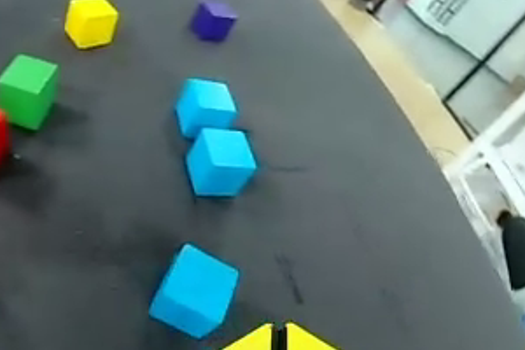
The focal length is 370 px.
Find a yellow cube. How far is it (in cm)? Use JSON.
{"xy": [93, 18], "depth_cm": 22.7}
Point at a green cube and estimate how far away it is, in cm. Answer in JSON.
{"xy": [27, 84], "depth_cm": 16.2}
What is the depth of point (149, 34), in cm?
29.7
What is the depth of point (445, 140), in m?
2.777
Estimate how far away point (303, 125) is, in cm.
34.0
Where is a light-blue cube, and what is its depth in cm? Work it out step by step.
Location: (195, 294)
Edges: (165, 278), (226, 309)
Size in pixels = sqrt((226 - 165)**2 + (309 - 278)**2) = 68 px
Real size ~ 3.0 cm
Distance = focal length * real size / size in pixels = 370 * 3.0 / 68 = 16.3 cm
